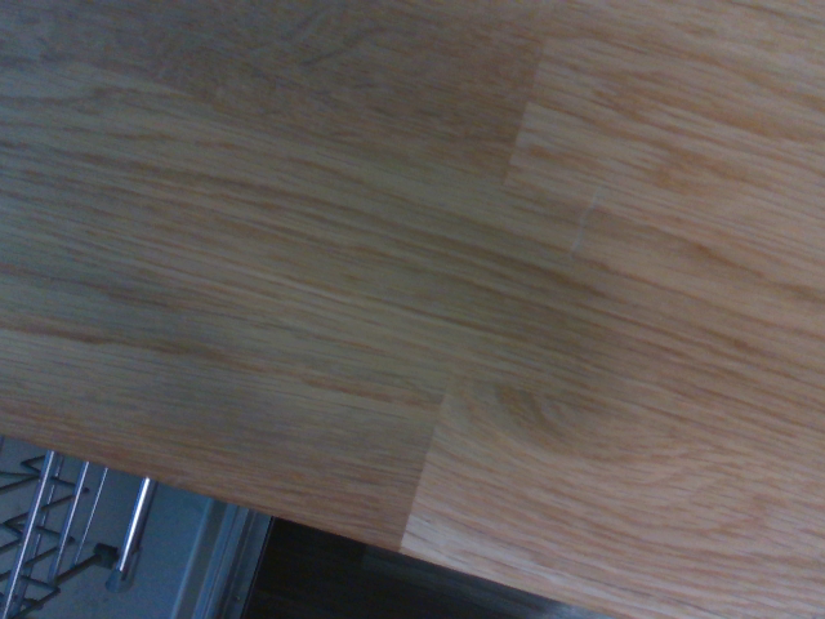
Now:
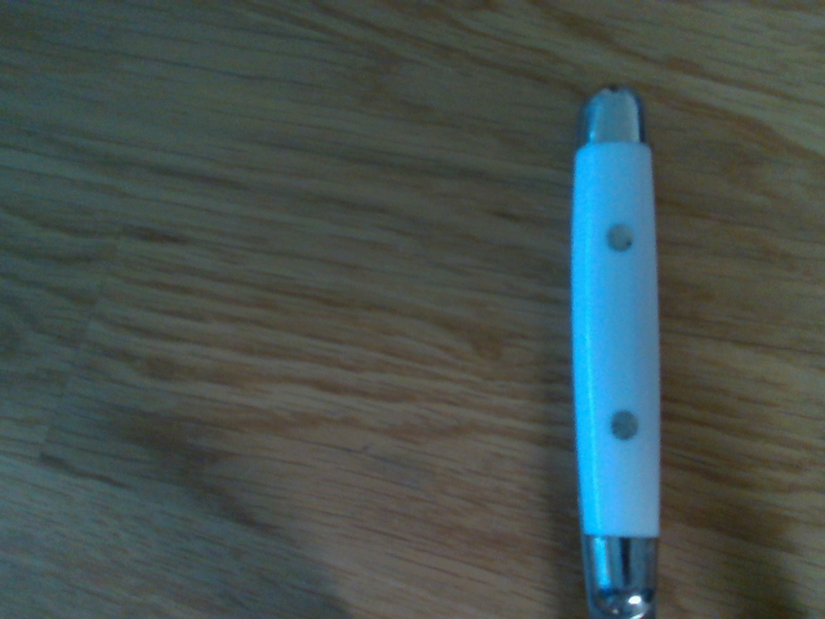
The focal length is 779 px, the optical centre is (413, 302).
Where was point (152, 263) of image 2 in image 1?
out of view
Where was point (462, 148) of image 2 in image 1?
out of view
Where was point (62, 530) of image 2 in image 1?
out of view
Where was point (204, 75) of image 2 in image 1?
out of view
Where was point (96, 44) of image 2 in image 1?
out of view
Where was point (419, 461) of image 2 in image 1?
out of view
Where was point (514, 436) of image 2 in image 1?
out of view
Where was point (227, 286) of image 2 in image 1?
out of view
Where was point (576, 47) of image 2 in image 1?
out of view
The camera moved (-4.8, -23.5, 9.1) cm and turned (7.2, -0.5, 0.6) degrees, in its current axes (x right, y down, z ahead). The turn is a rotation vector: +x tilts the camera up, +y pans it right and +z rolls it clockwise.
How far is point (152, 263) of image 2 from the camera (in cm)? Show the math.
In image 1: out of view, so can't triangulate
Estimated depth ~ 16.2 cm
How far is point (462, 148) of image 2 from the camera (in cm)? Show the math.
In image 1: out of view, so can't triangulate
Estimated depth ~ 16.5 cm
